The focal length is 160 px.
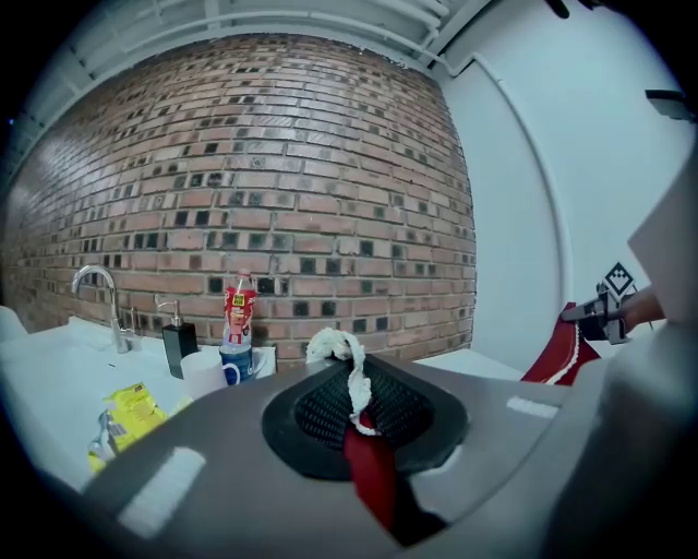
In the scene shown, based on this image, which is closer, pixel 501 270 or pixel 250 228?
pixel 250 228

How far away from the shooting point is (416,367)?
86mm

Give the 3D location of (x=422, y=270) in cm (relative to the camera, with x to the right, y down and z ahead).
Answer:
(26.0, -2.1, 57.6)

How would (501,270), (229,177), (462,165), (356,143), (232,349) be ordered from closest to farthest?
(232,349), (229,177), (356,143), (501,270), (462,165)

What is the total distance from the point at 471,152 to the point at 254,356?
1.254m

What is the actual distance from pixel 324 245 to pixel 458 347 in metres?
0.736

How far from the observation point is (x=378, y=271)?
0.521 meters

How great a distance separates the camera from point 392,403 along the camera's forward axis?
7.6 cm

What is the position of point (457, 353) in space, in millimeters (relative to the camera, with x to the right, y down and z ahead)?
(414, 303, 546)

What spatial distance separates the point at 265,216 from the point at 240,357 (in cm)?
36.0

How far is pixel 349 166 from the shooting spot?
488 millimetres

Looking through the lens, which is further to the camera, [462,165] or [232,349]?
[462,165]

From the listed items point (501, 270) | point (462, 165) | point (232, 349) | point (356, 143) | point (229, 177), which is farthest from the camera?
point (462, 165)

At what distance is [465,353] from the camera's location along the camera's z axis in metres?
0.538

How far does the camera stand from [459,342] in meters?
0.653

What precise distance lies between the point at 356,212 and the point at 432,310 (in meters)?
0.457

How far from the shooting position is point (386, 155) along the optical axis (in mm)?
532

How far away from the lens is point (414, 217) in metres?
0.566

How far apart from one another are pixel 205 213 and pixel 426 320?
0.812 meters

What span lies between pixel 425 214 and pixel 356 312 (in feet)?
1.480

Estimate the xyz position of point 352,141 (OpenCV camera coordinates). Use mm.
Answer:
(5, -477, 491)

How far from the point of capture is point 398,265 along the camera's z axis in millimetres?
544

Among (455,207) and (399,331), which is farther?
(455,207)
